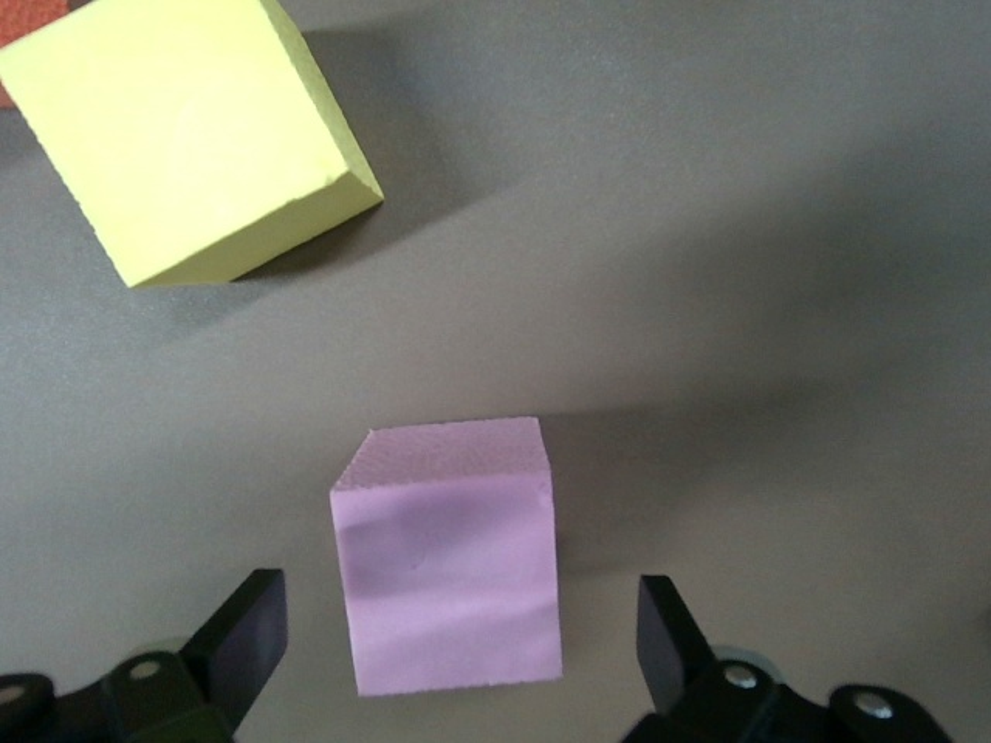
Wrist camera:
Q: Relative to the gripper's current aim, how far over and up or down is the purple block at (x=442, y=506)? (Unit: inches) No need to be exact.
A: 0 to the left, 1 up
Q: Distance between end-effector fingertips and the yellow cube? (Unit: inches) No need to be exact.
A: 6
